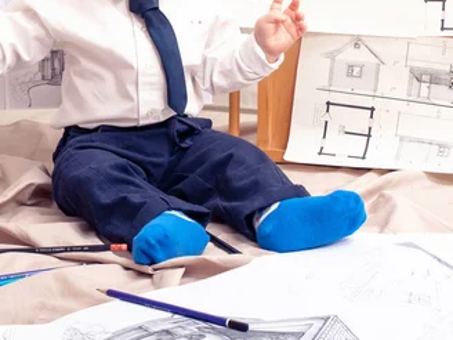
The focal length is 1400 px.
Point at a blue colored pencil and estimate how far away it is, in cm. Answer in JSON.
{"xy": [177, 310], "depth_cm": 155.8}
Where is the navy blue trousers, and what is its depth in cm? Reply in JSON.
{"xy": [163, 177], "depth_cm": 200.8}
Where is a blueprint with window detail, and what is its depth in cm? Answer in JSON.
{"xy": [406, 102], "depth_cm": 220.7}
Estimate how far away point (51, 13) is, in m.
2.03
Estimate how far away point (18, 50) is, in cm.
202.5
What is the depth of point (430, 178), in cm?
213.8
